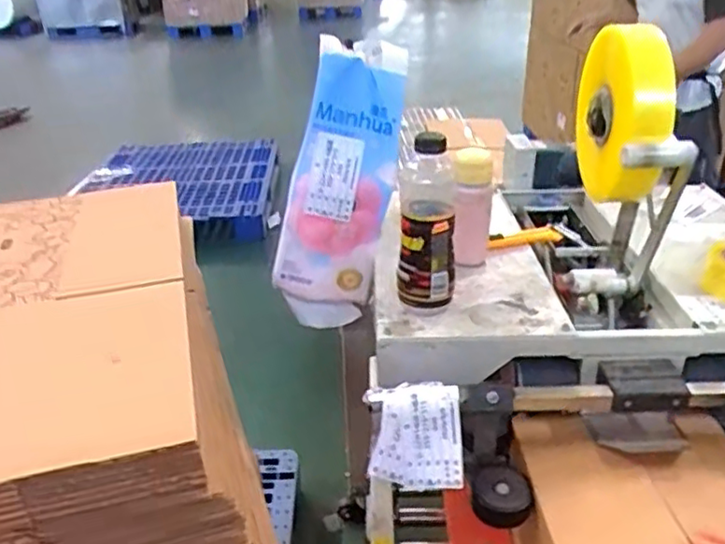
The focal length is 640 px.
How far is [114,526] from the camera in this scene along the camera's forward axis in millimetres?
536

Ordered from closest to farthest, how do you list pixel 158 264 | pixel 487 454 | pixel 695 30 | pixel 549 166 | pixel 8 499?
pixel 8 499, pixel 158 264, pixel 487 454, pixel 549 166, pixel 695 30

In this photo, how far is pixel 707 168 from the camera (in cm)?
238.6

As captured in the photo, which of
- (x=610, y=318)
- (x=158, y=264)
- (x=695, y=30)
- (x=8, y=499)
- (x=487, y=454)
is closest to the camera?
(x=8, y=499)

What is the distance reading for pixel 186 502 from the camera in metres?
0.544

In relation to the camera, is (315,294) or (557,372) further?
(315,294)

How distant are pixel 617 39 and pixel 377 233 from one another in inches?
17.56

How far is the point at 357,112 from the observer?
3.370ft

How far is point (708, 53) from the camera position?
232.3cm

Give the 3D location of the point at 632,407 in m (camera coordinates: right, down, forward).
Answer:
(0.340, 0.171, 0.812)

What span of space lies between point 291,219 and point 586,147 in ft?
1.527

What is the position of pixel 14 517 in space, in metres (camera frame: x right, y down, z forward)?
(-0.269, 0.189, 0.497)

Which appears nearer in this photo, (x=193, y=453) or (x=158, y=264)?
(x=193, y=453)

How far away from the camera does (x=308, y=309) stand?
1093mm

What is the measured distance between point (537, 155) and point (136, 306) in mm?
918

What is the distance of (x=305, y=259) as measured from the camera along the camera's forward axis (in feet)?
3.438

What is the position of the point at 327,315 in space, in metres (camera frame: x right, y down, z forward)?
(-0.060, 0.074, 1.098)

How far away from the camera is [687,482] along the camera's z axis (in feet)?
2.483

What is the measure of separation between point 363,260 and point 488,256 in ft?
0.661

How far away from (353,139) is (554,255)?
1.244 feet

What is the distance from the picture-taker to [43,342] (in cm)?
62.8

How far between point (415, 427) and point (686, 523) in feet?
1.030

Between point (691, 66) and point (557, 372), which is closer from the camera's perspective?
point (557, 372)
